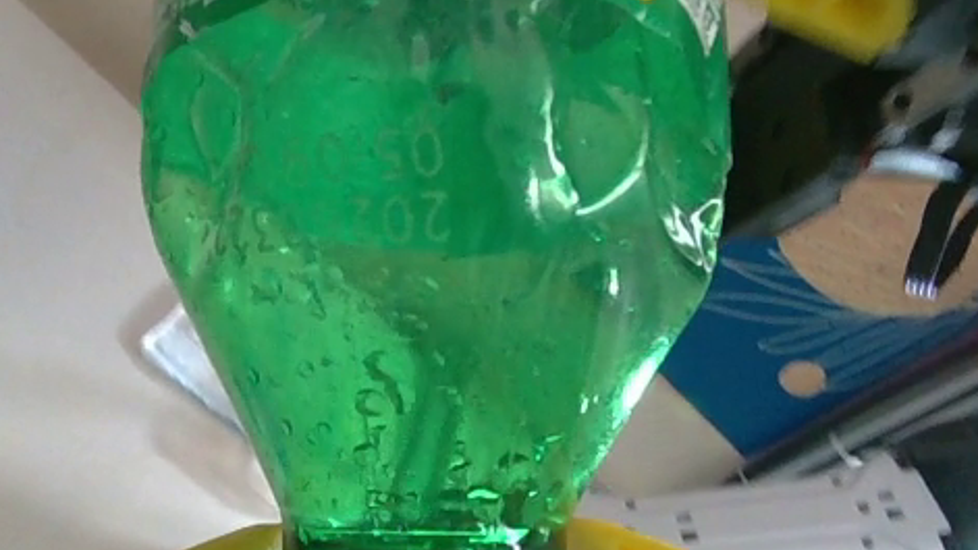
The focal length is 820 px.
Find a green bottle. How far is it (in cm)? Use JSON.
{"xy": [437, 119], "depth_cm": 6.2}
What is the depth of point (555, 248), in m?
0.063
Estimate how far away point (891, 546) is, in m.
0.391
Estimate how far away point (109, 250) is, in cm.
53.5
